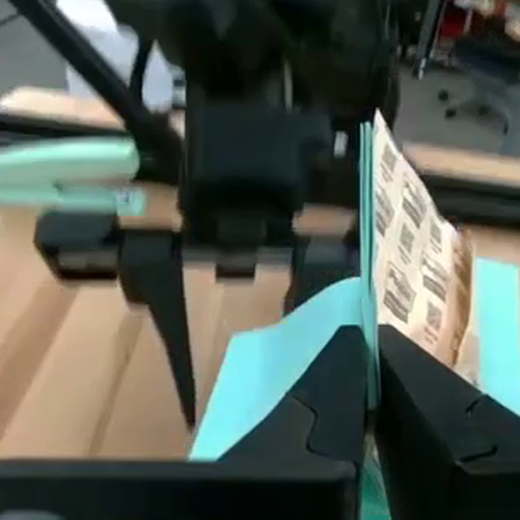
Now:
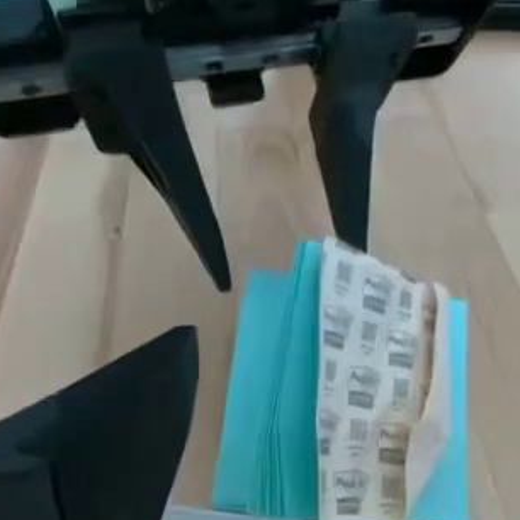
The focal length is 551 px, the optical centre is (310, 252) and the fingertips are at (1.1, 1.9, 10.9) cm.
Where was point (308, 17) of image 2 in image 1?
[291, 239]
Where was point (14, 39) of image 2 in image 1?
[89, 238]
